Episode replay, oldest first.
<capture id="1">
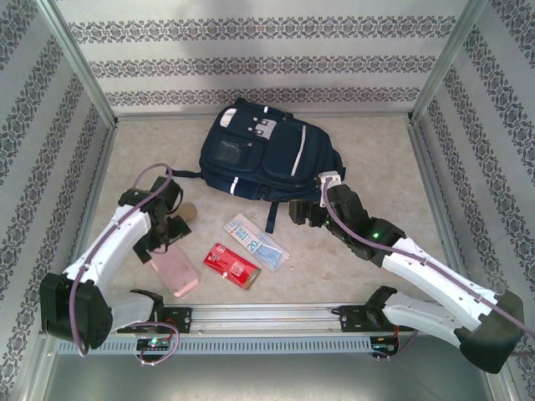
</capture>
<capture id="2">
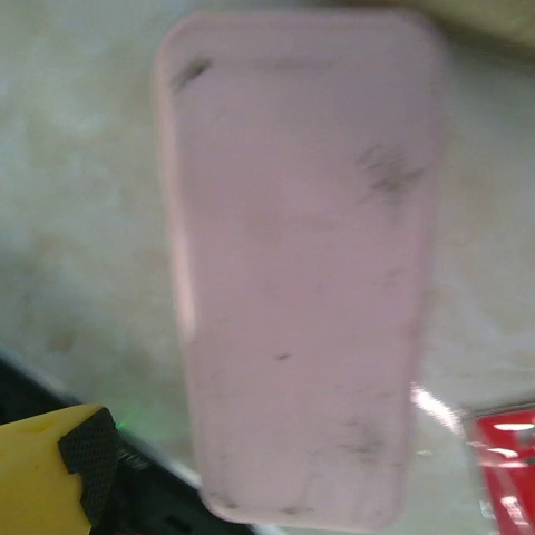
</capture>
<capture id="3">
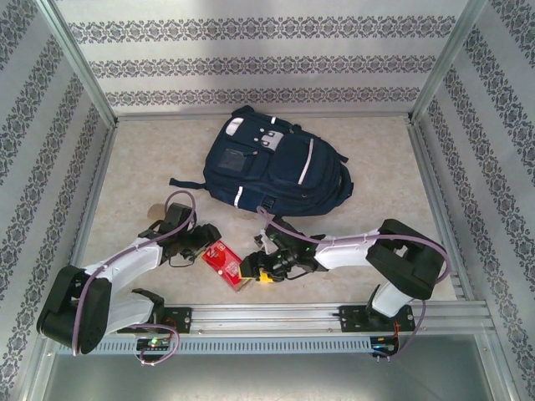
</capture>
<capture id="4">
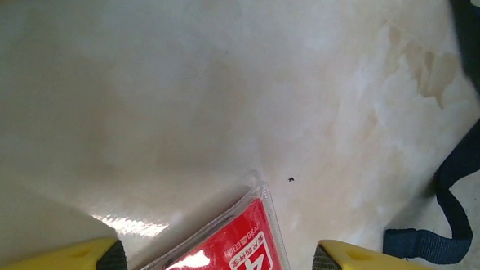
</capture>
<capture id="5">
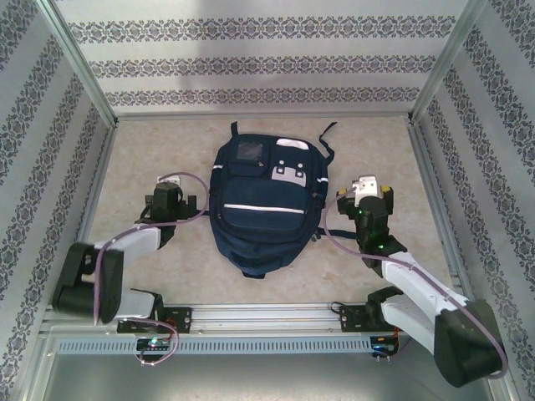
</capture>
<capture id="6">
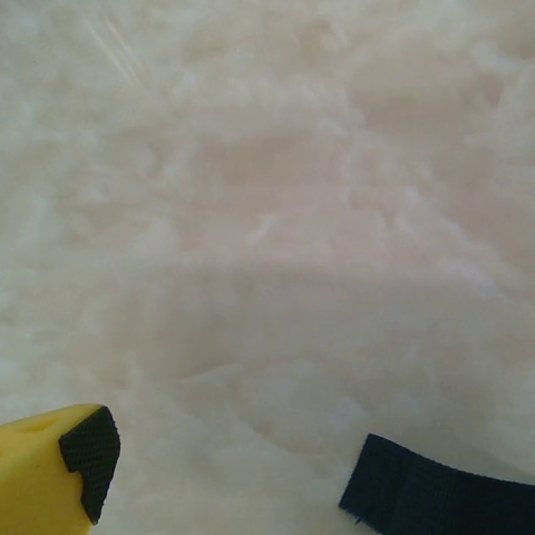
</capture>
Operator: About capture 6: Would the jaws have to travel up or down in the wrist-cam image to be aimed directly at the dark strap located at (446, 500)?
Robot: down
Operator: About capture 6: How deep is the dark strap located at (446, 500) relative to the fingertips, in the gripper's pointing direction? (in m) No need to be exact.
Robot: 0.02 m
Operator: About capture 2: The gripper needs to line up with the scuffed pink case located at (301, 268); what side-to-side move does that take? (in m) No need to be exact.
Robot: 0.01 m left
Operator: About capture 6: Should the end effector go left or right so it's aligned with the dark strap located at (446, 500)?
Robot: right
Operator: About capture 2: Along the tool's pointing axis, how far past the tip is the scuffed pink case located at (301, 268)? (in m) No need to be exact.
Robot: 0.07 m
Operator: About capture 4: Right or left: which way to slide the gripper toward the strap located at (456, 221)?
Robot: right
